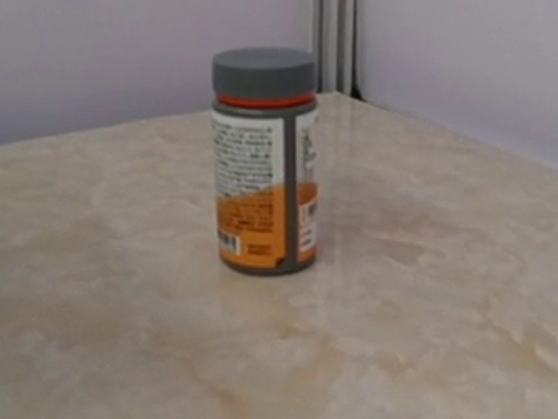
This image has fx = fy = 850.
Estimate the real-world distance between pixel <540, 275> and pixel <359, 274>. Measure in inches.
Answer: roughly 3.8 inches
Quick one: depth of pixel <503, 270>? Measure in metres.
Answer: roughly 0.442 metres
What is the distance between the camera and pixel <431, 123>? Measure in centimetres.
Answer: roughly 78.3 centimetres
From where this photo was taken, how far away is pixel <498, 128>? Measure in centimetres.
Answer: roughly 70.5 centimetres
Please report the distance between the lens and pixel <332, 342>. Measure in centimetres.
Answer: roughly 37.2 centimetres
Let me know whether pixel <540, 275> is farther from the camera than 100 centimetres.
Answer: nope
